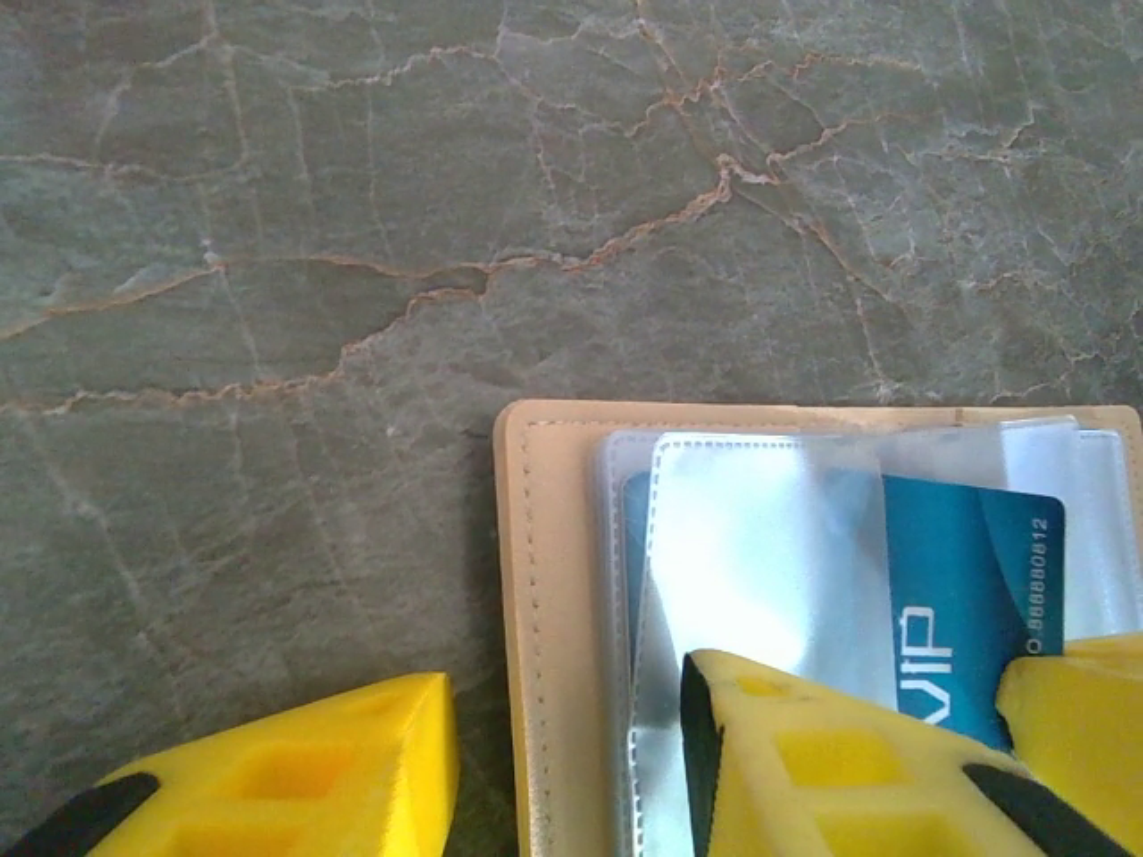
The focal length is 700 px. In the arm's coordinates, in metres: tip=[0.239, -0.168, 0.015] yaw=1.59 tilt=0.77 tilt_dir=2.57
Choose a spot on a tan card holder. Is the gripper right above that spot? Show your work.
Tan card holder: pixel (545, 438)
Where the gripper would land: (556, 684)
Gap right in the picture ≈ -0.001 m
Gap up in the picture ≈ 0.035 m
Picture right, in the arm's axes = (cos(yaw), sin(yaw)) = (cos(1.59), sin(1.59)) = (-0.019, 1.000)
Picture up, in the arm's axes = (-sin(yaw), cos(yaw)) = (-1.000, -0.019)
Move = gap right × picture right + gap up × picture up = -0.001 × (-0.019, 1.000) + 0.035 × (-1.000, -0.019) = (-0.035, -0.002) m
New position = tip + move = (0.239, -0.168) + (-0.035, -0.002) = (0.204, -0.170) m
Distance to move = √((-0.035)² + (-0.002)²) = 0.035 m
Lined up (within 0.02 m)? 0.035 ≥ 0.02, so no
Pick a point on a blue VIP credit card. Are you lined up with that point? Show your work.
Blue VIP credit card: pixel (974, 552)
Where the gripper would land: (556, 684)
Gap right in the picture ≈ 0.074 m
Gap up in the picture ≈ 0.018 m
Picture right, in the arm's axes = (cos(yaw), sin(yaw)) = (cos(1.59), sin(1.59)) = (-0.019, 1.000)
Picture up, in the arm's axes = (-sin(yaw), cos(yaw)) = (-1.000, -0.019)
Move = gap right × picture right + gap up × picture up = 0.074 × (-0.019, 1.000) + 0.018 × (-1.000, -0.019) = (-0.019, 0.074) m
New position = tip + move = (0.239, -0.168) + (-0.019, 0.074) = (0.220, -0.094) m
Distance to move = √((-0.019)² + 0.074²) = 0.076 m
Lined up (within 0.02 m)? 0.076 ≥ 0.02, so no
